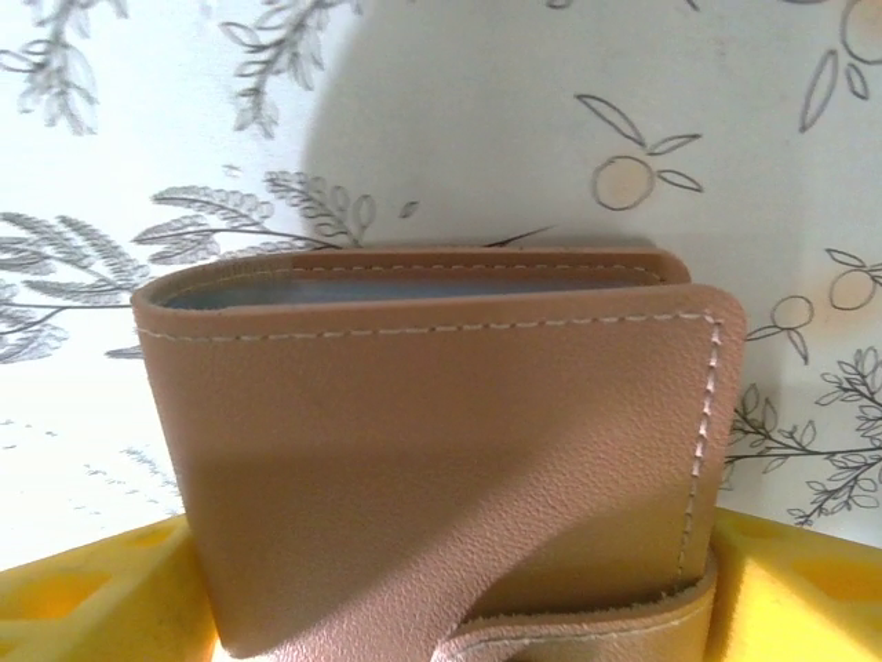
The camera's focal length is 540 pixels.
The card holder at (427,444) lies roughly 4 cm from the fingertips.
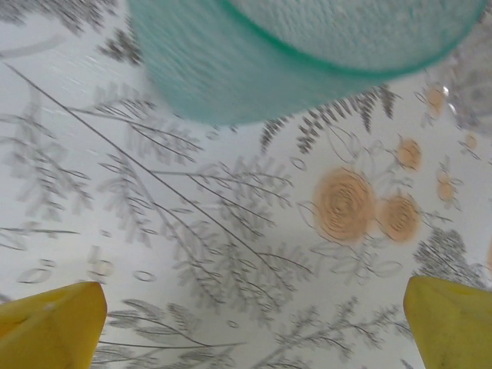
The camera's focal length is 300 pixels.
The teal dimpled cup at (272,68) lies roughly 7 cm from the fingertips.
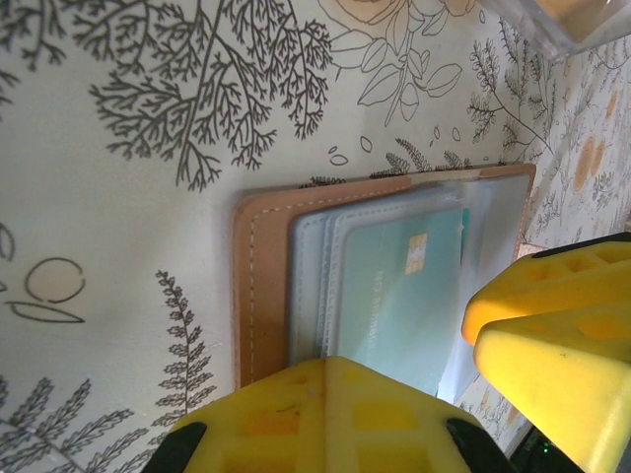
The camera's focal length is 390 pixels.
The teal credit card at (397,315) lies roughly 3 cm from the fingertips.
